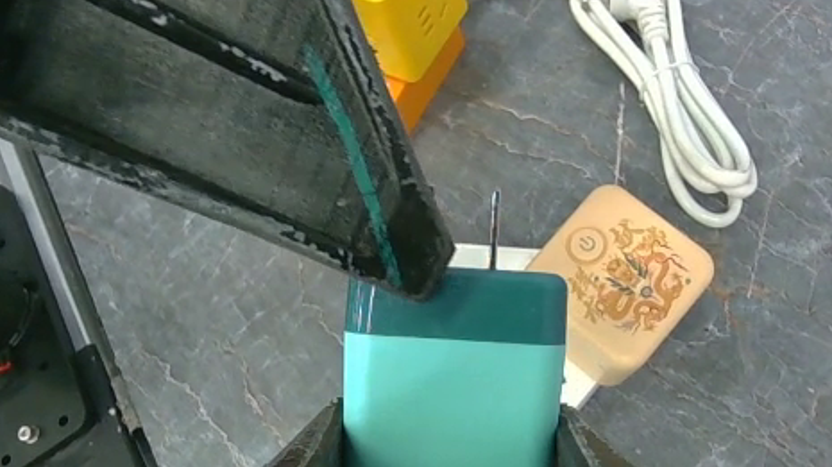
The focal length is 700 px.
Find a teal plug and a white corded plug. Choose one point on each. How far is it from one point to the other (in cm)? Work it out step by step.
Teal plug: pixel (455, 385), depth ≈ 12.8 cm
White corded plug: pixel (662, 50), depth ≈ 36.0 cm
Difference in the image plane ≈ 18.7 cm
Depth difference = 36.0 − 12.8 = 23.2 cm
Distance = √(difference in the image plane² + depth difference²) = √(18.7² + 23.2²) = 29.8 cm
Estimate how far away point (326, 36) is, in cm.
10.8
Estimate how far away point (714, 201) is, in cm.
35.7
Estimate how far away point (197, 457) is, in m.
0.379
